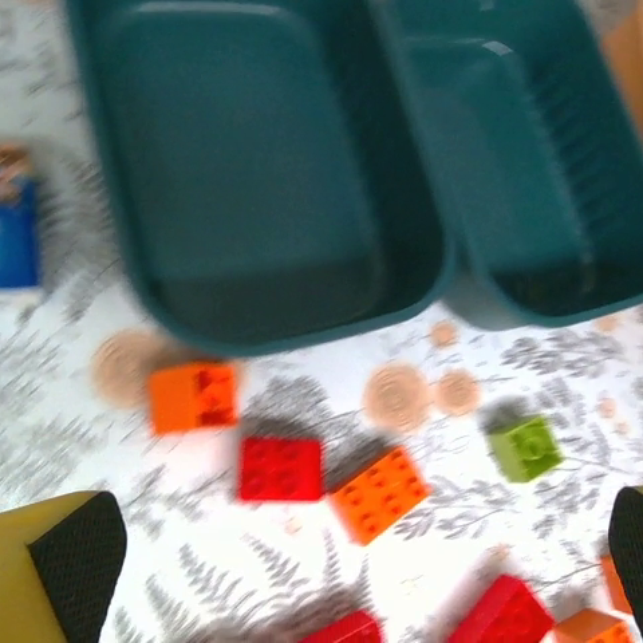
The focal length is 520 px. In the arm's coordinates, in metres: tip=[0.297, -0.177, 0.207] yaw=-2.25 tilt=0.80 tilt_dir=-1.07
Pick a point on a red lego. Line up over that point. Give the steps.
Red lego: pixel (280, 468)
Spot straight below the gripper: (225, 486)
Gap right in the image ≈ 0.025 m
Gap up in the image ≈ 0.009 m
Image right, in the arm's axes = (cos(yaw), sin(yaw)) = (cos(-2.25), sin(-2.25)) = (-0.628, -0.778)
Image up, in the arm's axes = (-sin(yaw), cos(yaw)) = (0.778, -0.628)
Move = gap right · image right + gap up · image up = 0.025 · (-0.628, -0.778) + 0.009 · (0.778, -0.628) = (-0.009, -0.025) m
Goal = tip + move = (0.297, -0.177) + (-0.009, -0.025) = (0.288, -0.202) m
Distance to move = √((-0.009)² + (-0.025)²) = 0.027 m
Lined up to begin with (within 0.02 m)? 0.027 ≥ 0.02, so no
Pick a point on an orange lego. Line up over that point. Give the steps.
Orange lego: pixel (381, 493)
Spot straight below the gripper: (225, 486)
Gap right in the image ≈ 0.078 m
Gap up in the image ≈ -0.005 m
Image right, in the arm's axes = (cos(yaw), sin(yaw)) = (cos(-2.25), sin(-2.25)) = (-0.628, -0.778)
Image up, in the arm's axes = (-sin(yaw), cos(yaw)) = (0.778, -0.628)
Move = gap right · image right + gap up · image up = 0.078 · (-0.628, -0.778) + (-0.005) · (0.778, -0.628) = (-0.053, -0.058) m
Goal = tip + move = (0.297, -0.177) + (-0.053, -0.058) = (0.244, -0.235) m
Distance to move = √((-0.053)² + (-0.058)²) = 0.079 m
Lined up to begin with (within 0.02 m)? 0.079 ≥ 0.02, so no
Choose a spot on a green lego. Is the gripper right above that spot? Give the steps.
Green lego: pixel (524, 446)
Spot straight below the gripper: (225, 486)
Gap right in the image ≈ 0.172 m
Gap up in the image ≈ 0.019 m
Image right, in the arm's axes = (cos(yaw), sin(yaw)) = (cos(-2.25), sin(-2.25)) = (-0.628, -0.778)
Image up, in the arm's axes = (-sin(yaw), cos(yaw)) = (0.778, -0.628)
Move = gap right · image right + gap up · image up = 0.172 · (-0.628, -0.778) + 0.019 · (0.778, -0.628) = (-0.093, -0.146) m
Goal = tip + move = (0.297, -0.177) + (-0.093, -0.146) = (0.204, -0.323) m
Distance to move = √((-0.093)² + (-0.146)²) = 0.173 m
Lined up (within 0.02 m)? 0.173 ≥ 0.02, so no
